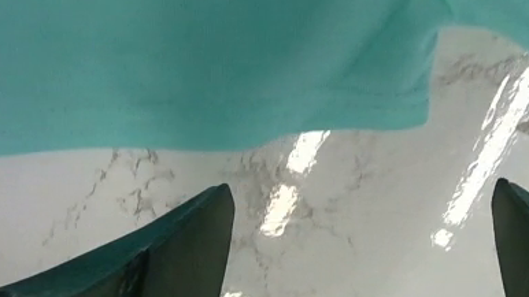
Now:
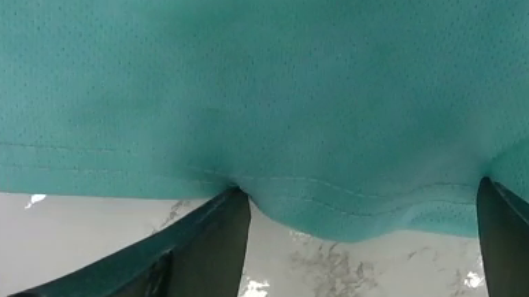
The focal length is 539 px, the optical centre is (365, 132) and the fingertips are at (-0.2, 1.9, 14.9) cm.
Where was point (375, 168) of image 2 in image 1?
[267, 83]
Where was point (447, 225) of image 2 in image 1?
[337, 120]
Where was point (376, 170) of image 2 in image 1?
[268, 84]
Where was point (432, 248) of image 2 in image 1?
[330, 142]
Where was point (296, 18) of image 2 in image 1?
out of view
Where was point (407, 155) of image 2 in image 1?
[290, 67]
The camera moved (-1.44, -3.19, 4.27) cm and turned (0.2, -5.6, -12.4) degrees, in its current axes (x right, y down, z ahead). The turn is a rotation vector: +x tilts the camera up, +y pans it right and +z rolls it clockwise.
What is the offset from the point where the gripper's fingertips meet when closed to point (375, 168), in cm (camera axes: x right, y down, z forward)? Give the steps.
Match in image 1: (267, 83)
Lens distortion: small
With the camera's turn undone = (267, 83) rotated by (-0.2, 5.6, 12.4) degrees = (333, 71)
Disparity in y = 71 − 168 = -97 px
Pixels from centre = 71 − 132 = -61 px
Depth = (focal length × move down − pixels from centre × move ahead) / disparity = (539 × (-3.19) − (-61) × 4.27) / (-97) = (-1719.41 − (-260.47)) / (-97) = -1458.94 / (-97) = 15.0 cm
Right of the camera = (x − centre x) × depth / focal length = (375 − 365) × 15.0 / 539 = 0.3 cm
Down from the camera = (y − centre y) × depth / focal length = (168 − 132) × 15.0 / 539 = 1.0 cm
From the fingertips = (right, down, depth) − fingertips = (0.3, 1.0, 15.0) − (-0.2, 1.9, 14.9) = (0.5, -0.9, 0.1) cm
Would closing now pinch that exact spot? maybe
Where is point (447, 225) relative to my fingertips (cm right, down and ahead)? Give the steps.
Match in image 1: (337, 120)
Lens distortion: small
With the camera's turn undone = (337, 120) rotated by (-0.2, 5.6, 12.4) degrees = (392, 122)
Disparity in y = 122 − 225 = -103 px
Pixels from centre = 122 − 132 = -10 px
Depth = (focal length × move down − pixels from centre × move ahead) / disparity = (539 × (-3.19) − (-10) × 4.27) / (-103) = (-1719.41 − (-42.7)) / (-103) = -1676.71 / (-103) = 16.3 cm
Right of the camera = (x − centre x) × depth / focal length = (447 − 365) × 16.3 / 539 = 2.5 cm
Down from the camera = (y − centre y) × depth / focal length = (225 − 132) × 16.3 / 539 = 2.8 cm
From the fingertips = (right, down, depth) − fingertips = (2.5, 2.8, 16.3) − (-0.2, 1.9, 14.9) = (2.7, 0.9, 1.4) cm
Would closing now pinch that exact spot? maybe
